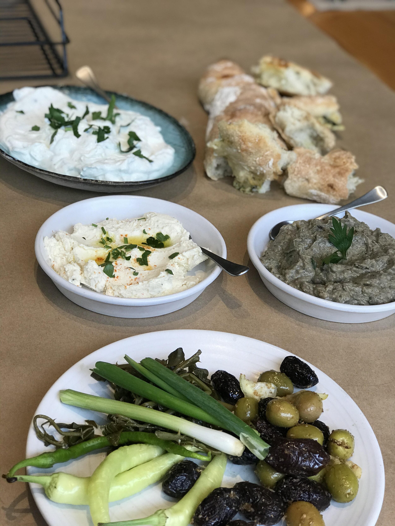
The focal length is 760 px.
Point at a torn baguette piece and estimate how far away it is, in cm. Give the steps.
Pixel: (251, 153)
Edge pixels: (219, 122), (278, 178)
Size in the image = √((278 - 219)² + (178 - 122)²) = 81 px
Actual size ≈ 8.0 cm
Distance = focal length × actual size / size in the image = 760 × 8.0 / 81 = 75.1 cm
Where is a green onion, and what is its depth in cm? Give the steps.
Pixel: (156, 418)
Edge pixels: (61, 392), (243, 445)
Size in the image = √((243 - 61)² + (445 - 392)²) = 190 px
Actual size ≈ 12.2 cm
Distance = focal length × actual size / size in the image = 760 × 12.2 / 190 = 48.8 cm
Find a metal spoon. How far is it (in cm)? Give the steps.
Pixel: (354, 204)
Edge pixels: (268, 233), (385, 192)
Size in the image = √((385 - 268)² + (233 - 192)²) = 124 px
Actual size ≈ 12.0 cm
Distance = focal length × actual size / size in the image = 760 × 12.0 / 124 = 73.5 cm
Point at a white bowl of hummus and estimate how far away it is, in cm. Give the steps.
Pixel: (128, 255)
Edge pixels: (34, 249), (224, 257)
Size in the image = √((224 - 34)² + (257 - 249)²) = 190 px
Actual size ≈ 15.2 cm
Distance = focal length × actual size / size in the image = 760 × 15.2 / 190 = 60.8 cm
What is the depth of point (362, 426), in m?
0.52
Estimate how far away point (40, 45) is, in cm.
99.9
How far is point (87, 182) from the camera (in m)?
0.67
